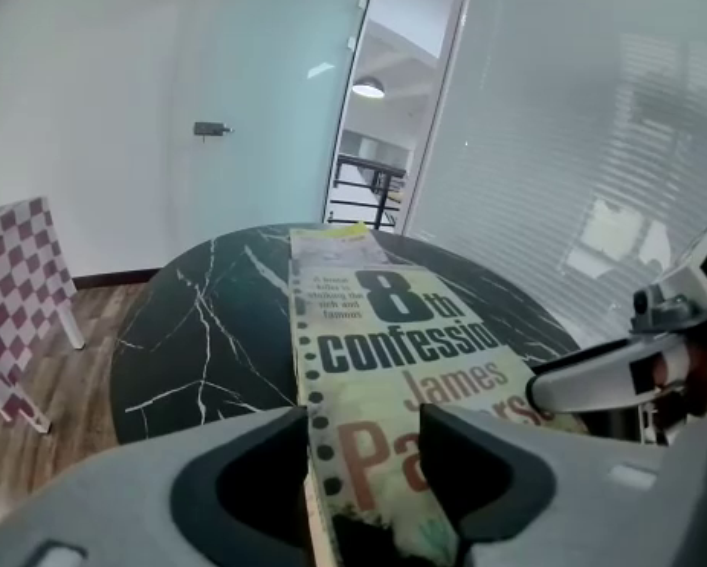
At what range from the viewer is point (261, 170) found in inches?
58.77

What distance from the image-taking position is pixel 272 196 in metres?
1.617

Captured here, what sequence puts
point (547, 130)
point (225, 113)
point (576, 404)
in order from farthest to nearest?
1. point (225, 113)
2. point (547, 130)
3. point (576, 404)

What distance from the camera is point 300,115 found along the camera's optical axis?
1458 mm

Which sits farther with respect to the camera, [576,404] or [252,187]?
[252,187]

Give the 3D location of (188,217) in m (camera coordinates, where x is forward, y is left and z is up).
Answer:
(1.317, 1.064, 0.433)

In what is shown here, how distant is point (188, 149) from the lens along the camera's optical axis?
3.795 ft

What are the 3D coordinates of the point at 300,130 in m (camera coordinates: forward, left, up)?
(1.513, 0.397, 1.109)

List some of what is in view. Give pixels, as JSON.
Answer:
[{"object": "book", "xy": [385, 355]}]

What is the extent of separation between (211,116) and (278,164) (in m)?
0.546

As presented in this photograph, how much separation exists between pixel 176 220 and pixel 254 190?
0.553 m

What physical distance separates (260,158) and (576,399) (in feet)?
5.956

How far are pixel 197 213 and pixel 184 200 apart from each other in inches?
4.62

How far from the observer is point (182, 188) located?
1.227 metres

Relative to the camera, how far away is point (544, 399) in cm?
10.5

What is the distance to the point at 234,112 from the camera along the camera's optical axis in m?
1.217

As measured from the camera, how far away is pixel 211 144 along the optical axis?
1.226m

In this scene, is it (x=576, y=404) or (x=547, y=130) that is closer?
(x=576, y=404)
